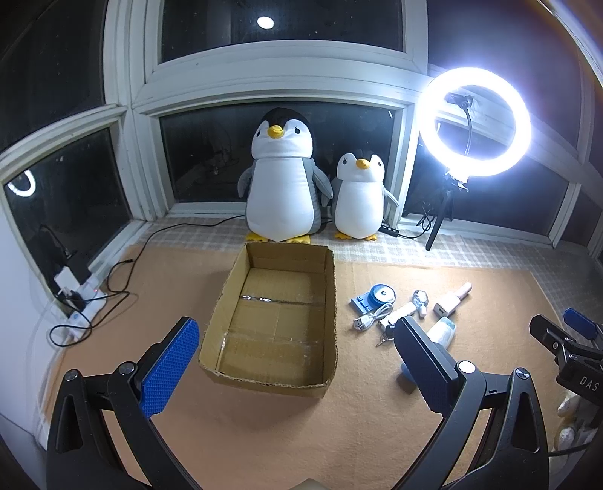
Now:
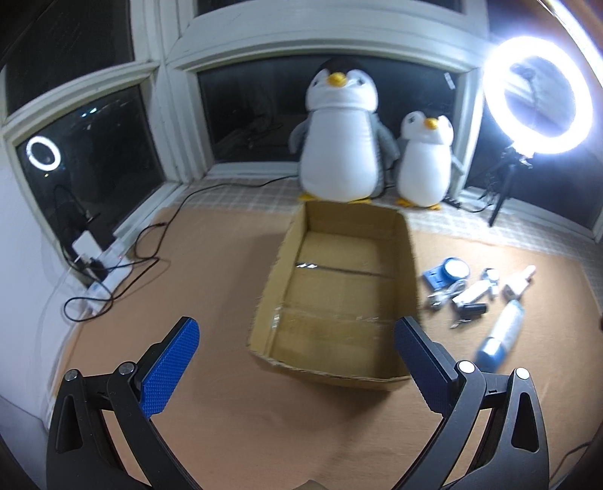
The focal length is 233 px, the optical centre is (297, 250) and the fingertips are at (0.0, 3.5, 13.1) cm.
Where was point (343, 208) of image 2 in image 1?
[280, 247]
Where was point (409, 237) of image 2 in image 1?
[335, 270]
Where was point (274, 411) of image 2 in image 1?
[224, 414]
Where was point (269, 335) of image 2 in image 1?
[219, 355]
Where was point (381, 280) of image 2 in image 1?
[311, 308]
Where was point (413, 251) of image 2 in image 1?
[338, 282]
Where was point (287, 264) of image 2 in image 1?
[232, 297]
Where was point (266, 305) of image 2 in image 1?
[212, 331]
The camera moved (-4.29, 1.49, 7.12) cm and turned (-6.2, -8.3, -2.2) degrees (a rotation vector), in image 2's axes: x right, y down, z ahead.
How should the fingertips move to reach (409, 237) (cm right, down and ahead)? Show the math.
Match in image 1: (335, 270)
Lens distortion: too large to triangulate
Estimated depth: about 29.3 cm
Right of the camera: about 15.4 cm
Down from the camera: about -1.8 cm
Offset = (right, down, depth) - fingertips = (15.4, -1.8, 29.3) - (0.0, 3.5, 13.1) = (15.4, -5.3, 16.2) cm
Between the fingers? no
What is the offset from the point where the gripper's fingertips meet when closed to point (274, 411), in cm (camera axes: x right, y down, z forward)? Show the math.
Match in image 1: (224, 414)
Lens distortion: too large to triangulate
Estimated depth: about 20.7 cm
Right of the camera: about -2.5 cm
Down from the camera: about 17.4 cm
Offset = (right, down, depth) - fingertips = (-2.5, 17.4, 20.7) - (0.0, 3.5, 13.1) = (-2.5, 13.9, 7.6) cm
Between the fingers? no
